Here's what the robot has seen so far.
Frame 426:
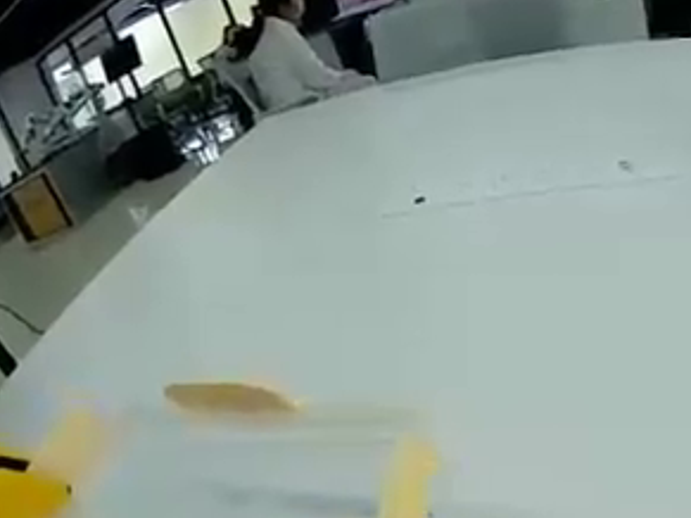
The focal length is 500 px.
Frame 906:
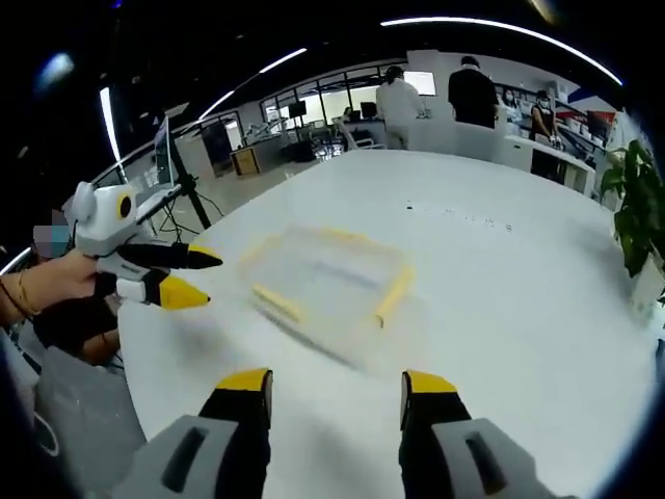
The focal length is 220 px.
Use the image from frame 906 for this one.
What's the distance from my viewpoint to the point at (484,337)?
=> Around 0.18 meters.
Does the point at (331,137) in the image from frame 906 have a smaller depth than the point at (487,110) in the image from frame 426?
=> No.
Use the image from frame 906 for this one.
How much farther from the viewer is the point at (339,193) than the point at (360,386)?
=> Around 0.36 meters.
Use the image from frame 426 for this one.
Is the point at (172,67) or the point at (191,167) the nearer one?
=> The point at (191,167).
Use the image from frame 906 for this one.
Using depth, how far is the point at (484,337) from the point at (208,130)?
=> Around 6.48 meters.
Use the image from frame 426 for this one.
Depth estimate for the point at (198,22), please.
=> Around 4.50 meters.
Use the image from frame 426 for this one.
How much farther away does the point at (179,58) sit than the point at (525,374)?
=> Around 4.42 meters.
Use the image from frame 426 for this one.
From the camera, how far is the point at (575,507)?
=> Around 0.19 meters.
